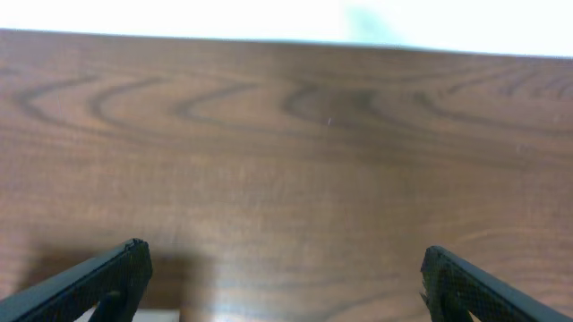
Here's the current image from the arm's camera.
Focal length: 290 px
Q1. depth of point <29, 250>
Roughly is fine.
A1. 12 inches

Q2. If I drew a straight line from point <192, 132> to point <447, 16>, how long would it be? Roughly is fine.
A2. 13 inches

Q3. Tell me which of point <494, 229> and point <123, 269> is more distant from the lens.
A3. Point <494, 229>

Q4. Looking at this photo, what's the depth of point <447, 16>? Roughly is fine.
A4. 12 inches

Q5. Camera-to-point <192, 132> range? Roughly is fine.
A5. 14 inches

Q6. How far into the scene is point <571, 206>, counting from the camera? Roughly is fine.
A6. 13 inches

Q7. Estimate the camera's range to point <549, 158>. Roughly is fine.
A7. 14 inches

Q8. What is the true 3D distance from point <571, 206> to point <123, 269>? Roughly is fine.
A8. 18 inches

